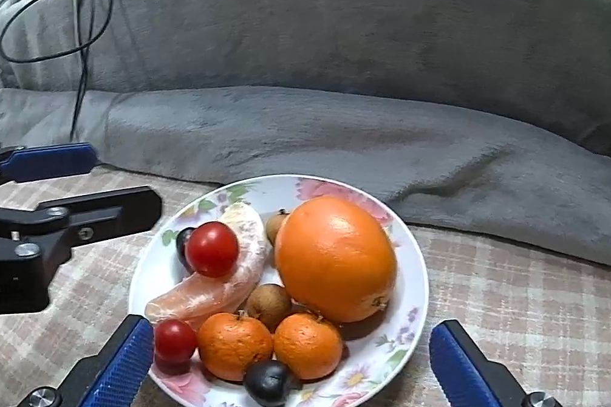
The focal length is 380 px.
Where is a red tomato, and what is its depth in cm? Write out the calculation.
Pixel: (210, 248)
Endpoints: (202, 275), (222, 223)
Span in pixels = sqrt((222 - 202)^2 + (275 - 223)^2) = 56 px
Real span ≈ 3.2 cm
Distance from the camera = focal length * real span / span in pixels = 380 * 3.2 / 56 = 21.7 cm
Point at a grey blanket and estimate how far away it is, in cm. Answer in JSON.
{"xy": [446, 166], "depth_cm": 25.2}
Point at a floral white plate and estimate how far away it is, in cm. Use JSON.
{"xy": [385, 344], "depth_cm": 18.8}
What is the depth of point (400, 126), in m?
0.26
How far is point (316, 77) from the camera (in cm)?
28.7
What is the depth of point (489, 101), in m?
0.24
